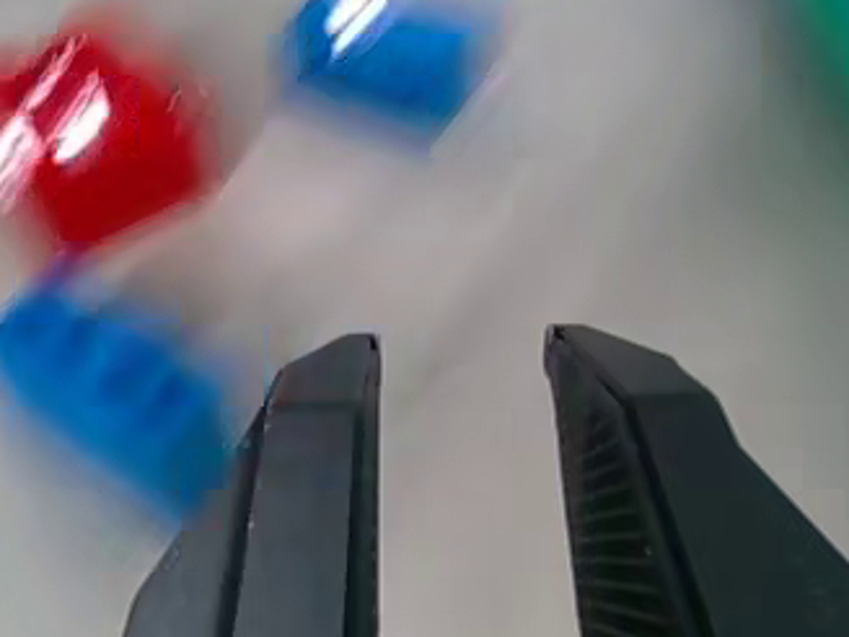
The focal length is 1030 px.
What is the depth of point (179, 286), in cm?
16.9
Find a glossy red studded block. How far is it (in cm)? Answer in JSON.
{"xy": [81, 125], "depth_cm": 16.3}
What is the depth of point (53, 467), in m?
0.147
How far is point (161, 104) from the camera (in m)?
0.167
